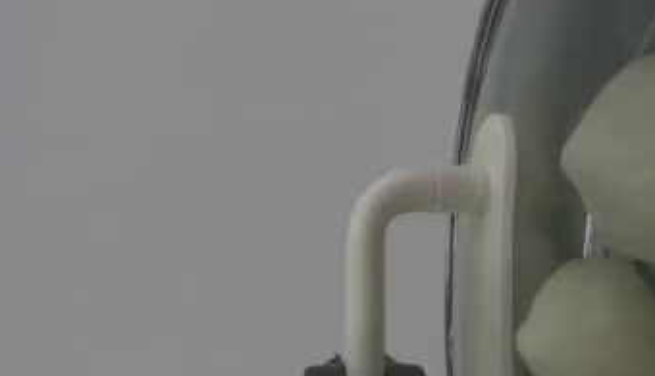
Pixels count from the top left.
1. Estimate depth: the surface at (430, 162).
51.7 cm.
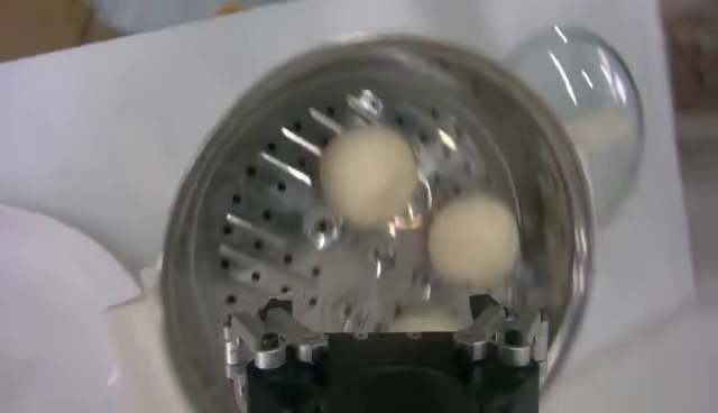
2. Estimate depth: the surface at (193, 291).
25.4 cm.
